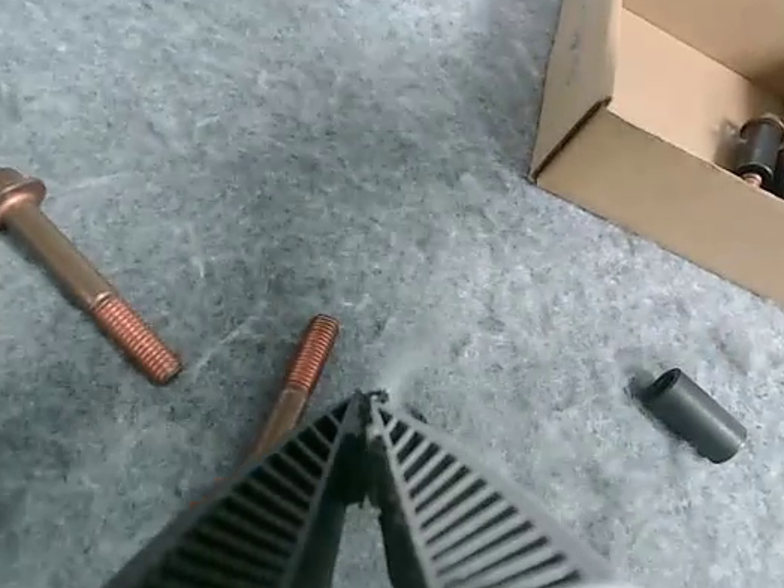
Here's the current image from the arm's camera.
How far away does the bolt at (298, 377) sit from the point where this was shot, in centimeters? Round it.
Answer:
20
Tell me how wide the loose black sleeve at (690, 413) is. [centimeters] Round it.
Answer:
2
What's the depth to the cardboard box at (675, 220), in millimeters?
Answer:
278
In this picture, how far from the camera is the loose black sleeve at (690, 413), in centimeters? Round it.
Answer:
24
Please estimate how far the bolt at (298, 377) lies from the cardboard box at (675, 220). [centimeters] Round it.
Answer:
17
